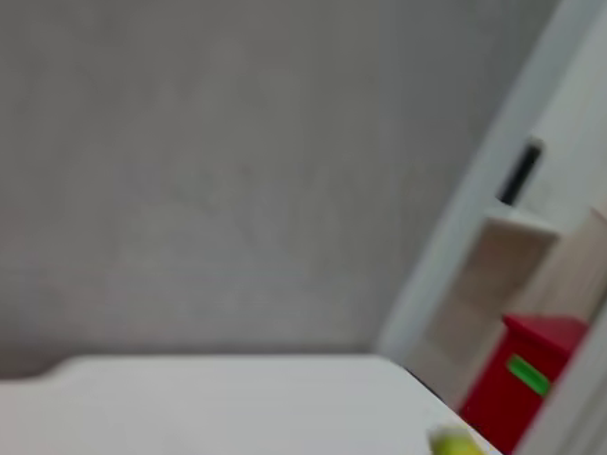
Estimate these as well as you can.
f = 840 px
Question: Give a pixel on a red box, and its distance along the optical axis in inches. Don't guess: give NOT_FOUND if it isn't shown.
Answer: x=533, y=375, 59.5 inches

